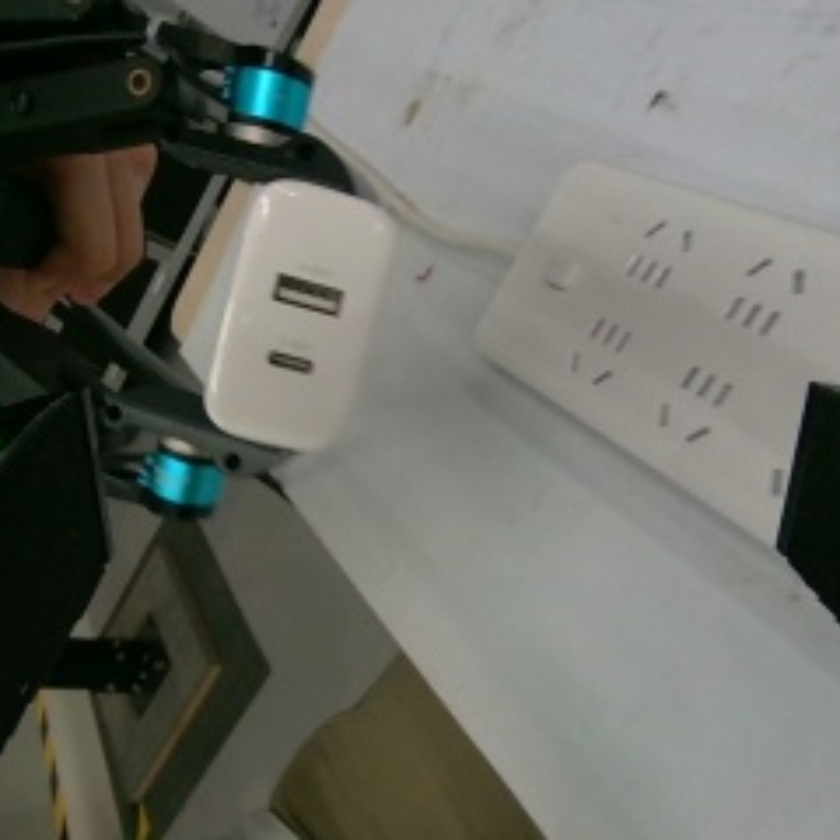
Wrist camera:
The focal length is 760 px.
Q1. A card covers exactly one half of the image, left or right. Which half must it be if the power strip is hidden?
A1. right

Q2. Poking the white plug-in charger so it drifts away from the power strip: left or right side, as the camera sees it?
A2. right

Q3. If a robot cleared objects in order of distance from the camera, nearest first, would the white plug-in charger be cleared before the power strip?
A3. yes

